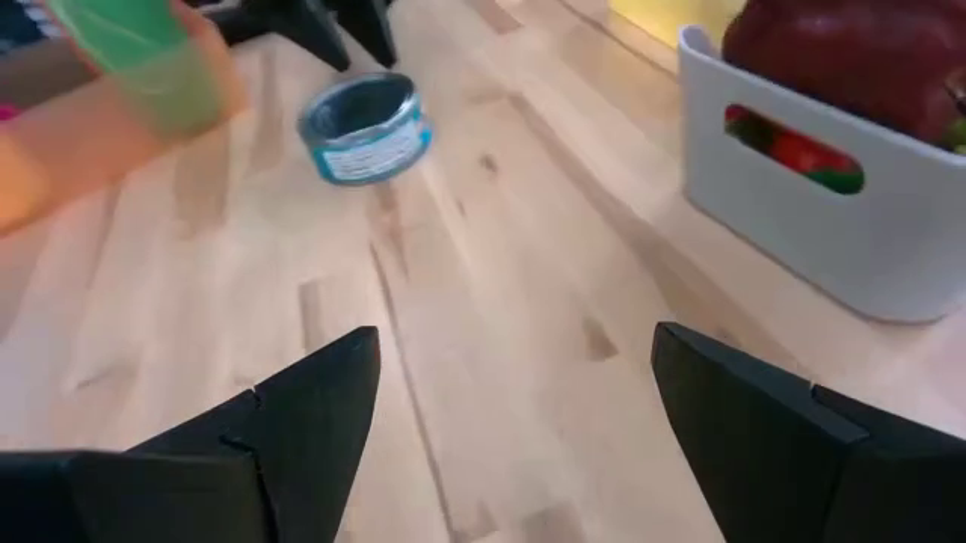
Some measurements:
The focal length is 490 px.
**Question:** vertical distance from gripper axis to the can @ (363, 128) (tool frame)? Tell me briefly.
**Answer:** That's 2.9 cm up, gripper frame.

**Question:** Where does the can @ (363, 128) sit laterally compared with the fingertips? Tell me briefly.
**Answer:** From here, 8.4 cm to the left.

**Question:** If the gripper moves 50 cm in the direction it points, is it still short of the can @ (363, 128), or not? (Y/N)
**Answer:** N

